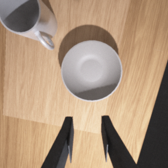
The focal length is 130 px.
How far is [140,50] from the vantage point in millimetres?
322

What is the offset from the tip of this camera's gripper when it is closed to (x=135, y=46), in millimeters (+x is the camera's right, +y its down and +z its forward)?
(127, -142, 175)

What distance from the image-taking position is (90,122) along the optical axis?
0.369 m

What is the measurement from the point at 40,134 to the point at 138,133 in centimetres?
29.3

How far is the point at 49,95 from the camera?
36.3 cm

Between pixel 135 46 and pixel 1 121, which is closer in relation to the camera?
pixel 135 46

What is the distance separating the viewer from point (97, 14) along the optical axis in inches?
12.26

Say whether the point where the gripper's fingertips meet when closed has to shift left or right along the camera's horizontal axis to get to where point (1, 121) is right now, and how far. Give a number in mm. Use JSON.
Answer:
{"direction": "left", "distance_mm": 261}

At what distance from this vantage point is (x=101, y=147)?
0.384 meters

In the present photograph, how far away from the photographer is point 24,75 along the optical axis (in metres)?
0.356

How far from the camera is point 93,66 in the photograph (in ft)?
1.093

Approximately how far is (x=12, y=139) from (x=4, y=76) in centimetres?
20.2

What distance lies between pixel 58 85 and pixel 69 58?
8.8 cm

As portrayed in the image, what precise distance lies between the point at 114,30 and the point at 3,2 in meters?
0.241

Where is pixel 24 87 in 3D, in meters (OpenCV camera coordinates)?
(-0.171, 0.009, 0.363)

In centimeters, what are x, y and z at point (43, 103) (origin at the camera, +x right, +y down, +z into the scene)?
(-11.8, 5.8, 36.9)

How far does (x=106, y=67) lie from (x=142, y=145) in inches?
47.11

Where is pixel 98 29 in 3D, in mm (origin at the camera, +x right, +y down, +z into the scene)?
(37, -137, 318)

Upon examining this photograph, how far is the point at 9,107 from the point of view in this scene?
37.9 cm

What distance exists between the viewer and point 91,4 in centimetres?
30.8

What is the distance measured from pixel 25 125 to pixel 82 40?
0.999ft
